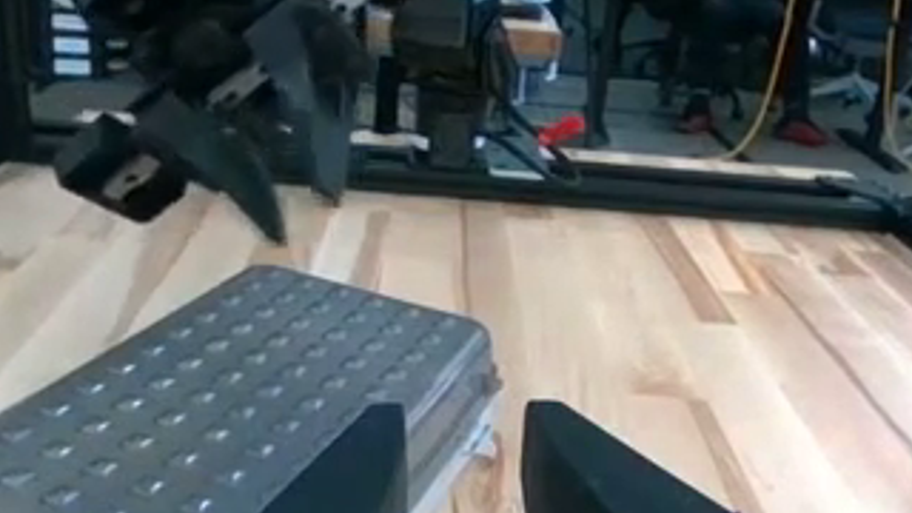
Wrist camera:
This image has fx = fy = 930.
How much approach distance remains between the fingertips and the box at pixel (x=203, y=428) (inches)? Roughly 6.9 inches.
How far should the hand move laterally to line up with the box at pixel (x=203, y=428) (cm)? 7.7 centimetres to the left or so.
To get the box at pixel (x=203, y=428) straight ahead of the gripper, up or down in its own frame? You'd move down.
